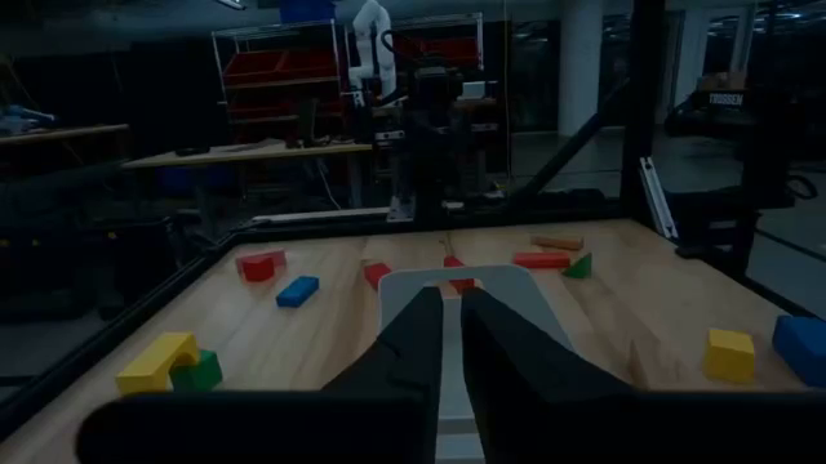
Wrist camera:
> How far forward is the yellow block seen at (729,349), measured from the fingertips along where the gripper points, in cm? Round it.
19 cm in the pointing direction.
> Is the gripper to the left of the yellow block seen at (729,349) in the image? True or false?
true
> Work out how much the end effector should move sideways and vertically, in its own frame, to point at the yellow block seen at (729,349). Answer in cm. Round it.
Go 24 cm to the right and 15 cm down.
